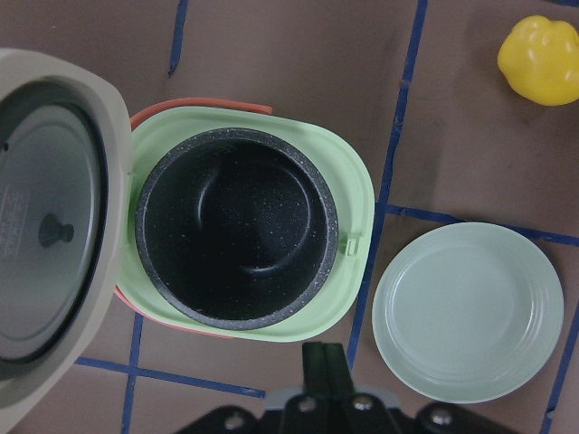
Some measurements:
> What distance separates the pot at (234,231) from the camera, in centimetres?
The pot at (234,231) sits about 39.6 cm away.
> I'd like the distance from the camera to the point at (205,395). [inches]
Close to 19.4 in.
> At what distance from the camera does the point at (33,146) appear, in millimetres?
Roughly 191 mm.
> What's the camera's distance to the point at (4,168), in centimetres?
I'd say 17.4 cm.
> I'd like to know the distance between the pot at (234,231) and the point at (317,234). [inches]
The distance is about 3.7 in.
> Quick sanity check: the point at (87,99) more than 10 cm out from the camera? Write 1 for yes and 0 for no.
1
